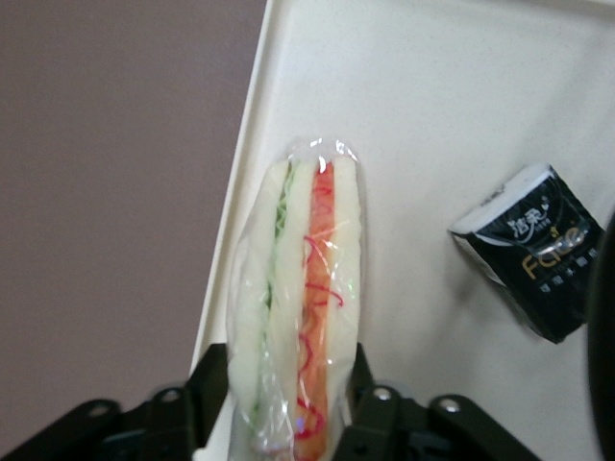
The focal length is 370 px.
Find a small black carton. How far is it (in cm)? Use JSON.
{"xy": [531, 251], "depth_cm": 16.9}
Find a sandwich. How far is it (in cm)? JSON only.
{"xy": [301, 287], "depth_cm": 14.1}
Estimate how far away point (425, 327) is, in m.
0.21
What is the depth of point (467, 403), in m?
0.10
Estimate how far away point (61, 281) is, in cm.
22.0
